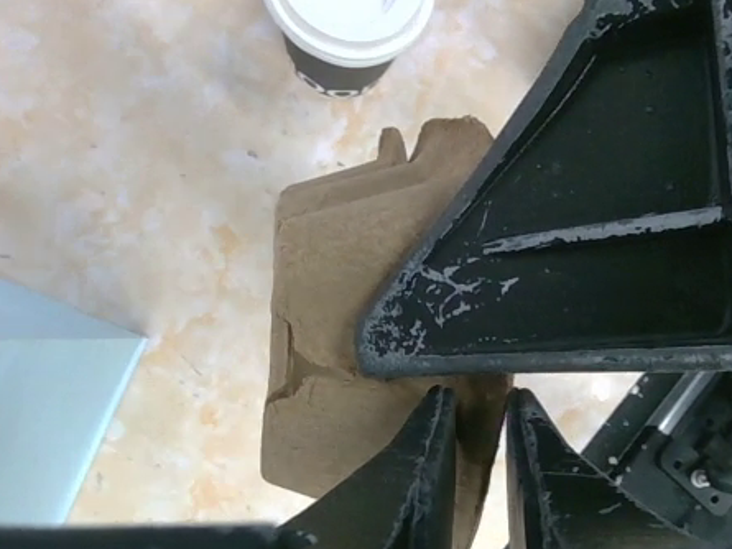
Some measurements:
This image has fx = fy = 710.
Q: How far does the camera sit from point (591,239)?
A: ~121mm.
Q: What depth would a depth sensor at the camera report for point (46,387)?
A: ~322mm.
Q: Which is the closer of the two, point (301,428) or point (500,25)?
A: Point (301,428).
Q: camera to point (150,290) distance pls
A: ~468mm.
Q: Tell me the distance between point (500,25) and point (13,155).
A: ~326mm.
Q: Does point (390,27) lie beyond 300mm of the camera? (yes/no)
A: Yes.
